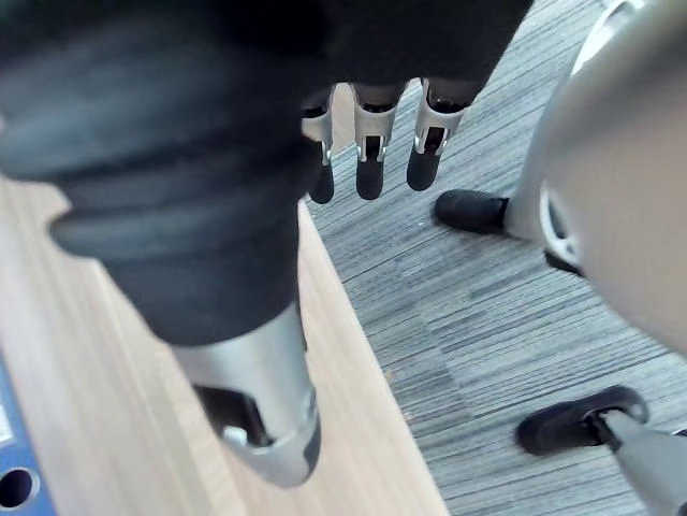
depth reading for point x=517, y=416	22 in.
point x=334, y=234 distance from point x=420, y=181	19 in.
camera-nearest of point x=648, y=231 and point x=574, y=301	Point x=648, y=231.
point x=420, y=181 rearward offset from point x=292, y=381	4 in.
